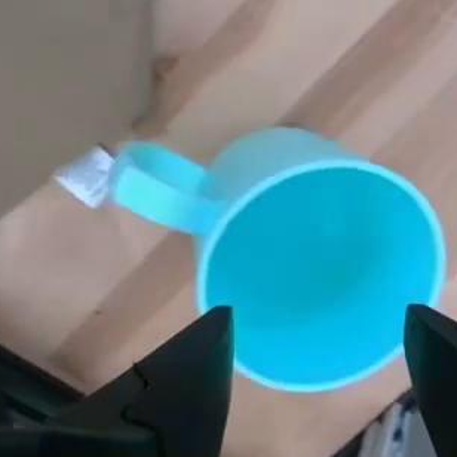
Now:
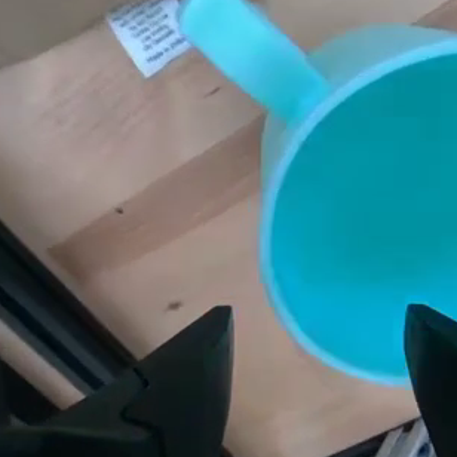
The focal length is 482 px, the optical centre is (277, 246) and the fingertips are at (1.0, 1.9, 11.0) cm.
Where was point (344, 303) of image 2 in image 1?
[282, 338]
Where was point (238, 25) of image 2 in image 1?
[154, 193]
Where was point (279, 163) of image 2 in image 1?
[201, 262]
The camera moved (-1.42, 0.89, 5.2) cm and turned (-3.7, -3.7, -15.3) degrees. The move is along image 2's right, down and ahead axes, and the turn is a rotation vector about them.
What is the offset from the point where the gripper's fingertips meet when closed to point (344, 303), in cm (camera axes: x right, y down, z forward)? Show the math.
In image 1: (282, 338)
Lens distortion: small
Corrected for the turn = (282, 338) rotated by (3.7, 3.7, 15.3) degrees = (292, 309)
Parallax in x = 292 - 344 = -52 px
Pixels from centre = 292 - 277 = 15 px
Depth = (focal length * move right - pixels from centre * move ahead) / parallax = (482 * (-1.42) - 15 * 5.2) / (-52) = (-684.44 - 78) / (-52) = -762.44 / (-52) = 14.7 cm
Right of the camera = (x - centre x) * depth / focal length = (344 - 277) * 14.7 / 482 = 2.0 cm
Down from the camera = (y - centre y) * depth / focal length = (303 - 246) * 14.7 / 482 = 1.7 cm
From the fingertips = (right, down, depth) - fingertips = (2.0, 1.7, 14.7) - (1.0, 1.9, 11.0) = (1.0, -0.2, 3.7) cm
Between the fingers? no
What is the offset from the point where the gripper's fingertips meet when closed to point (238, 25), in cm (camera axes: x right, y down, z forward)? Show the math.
In image 1: (154, 193)
Lens distortion: small
Corrected for the turn = (154, 193) rotated by (3.7, 3.7, 15.3) degrees = (207, 136)
Parallax in y = 136 - 25 = 111 px
Pixels from centre = 136 - 246 = -110 px
Depth = (focal length * move down - pixels from centre * move ahead) / parallax = (482 * 0.89 - (-110) * 5.2) / 111 = (428.98 - (-572)) / 111 = 1000.98 / 111 = 9.0 cm
Right of the camera = (x - centre x) * depth / focal length = (238 - 277) * 9.0 / 482 = -0.7 cm
Down from the camera = (y - centre y) * depth / focal length = (25 - 246) * 9.0 / 482 = -4.1 cm
From the fingertips = (right, down, depth) - fingertips = (-0.7, -4.1, 9.0) - (1.0, 1.9, 11.0) = (-1.7, -6.0, -2.0) cm
Between the fingers? no
